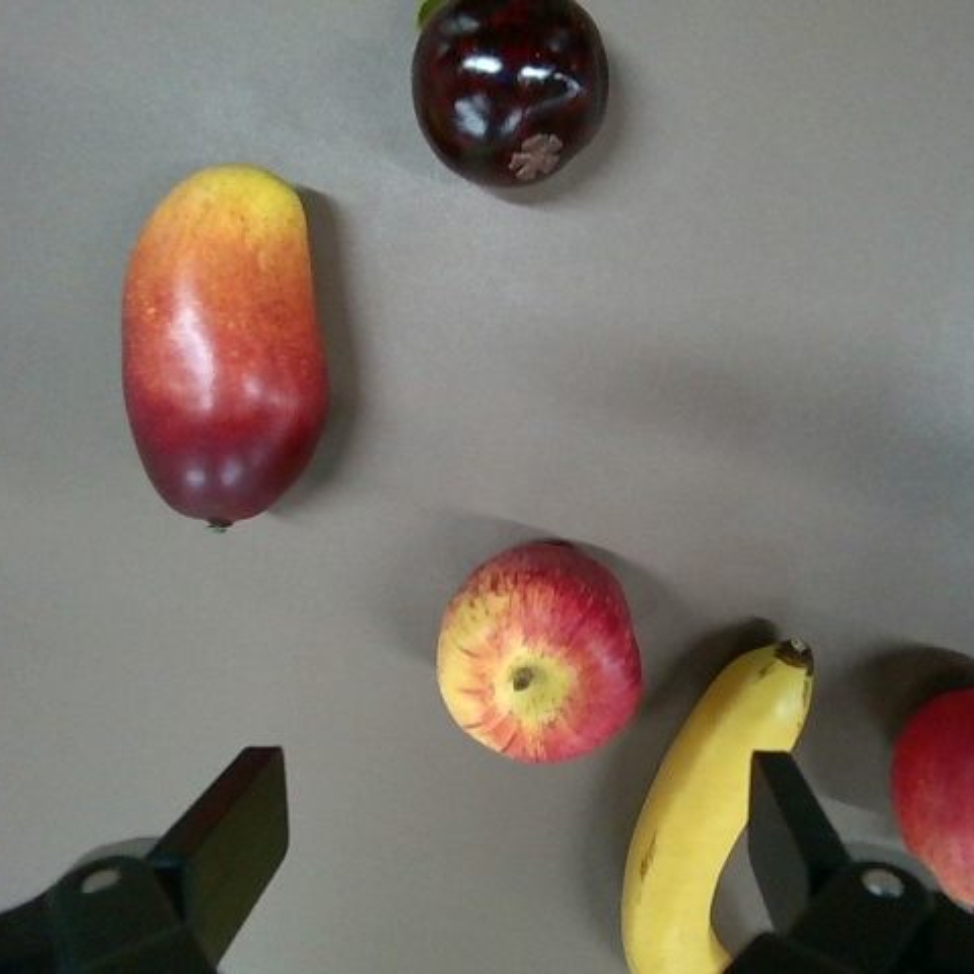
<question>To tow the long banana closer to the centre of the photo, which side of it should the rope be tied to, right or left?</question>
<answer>left</answer>
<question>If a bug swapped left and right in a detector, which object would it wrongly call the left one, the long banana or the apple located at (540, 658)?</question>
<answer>the long banana</answer>
